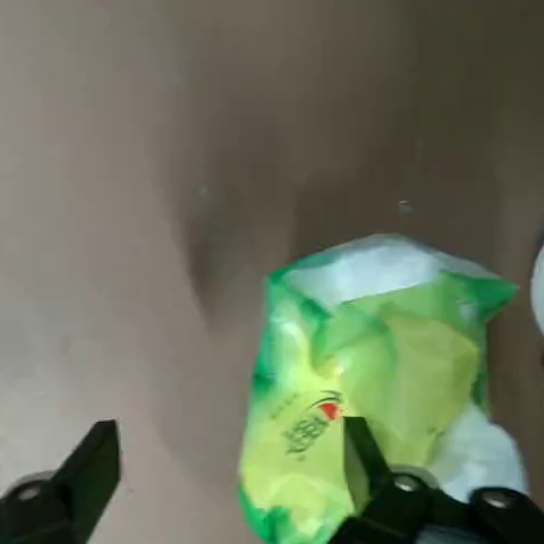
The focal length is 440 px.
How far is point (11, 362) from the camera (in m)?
0.197
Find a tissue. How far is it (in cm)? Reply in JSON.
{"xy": [376, 381], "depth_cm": 14.0}
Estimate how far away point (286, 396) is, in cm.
16.4
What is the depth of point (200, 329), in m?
0.205
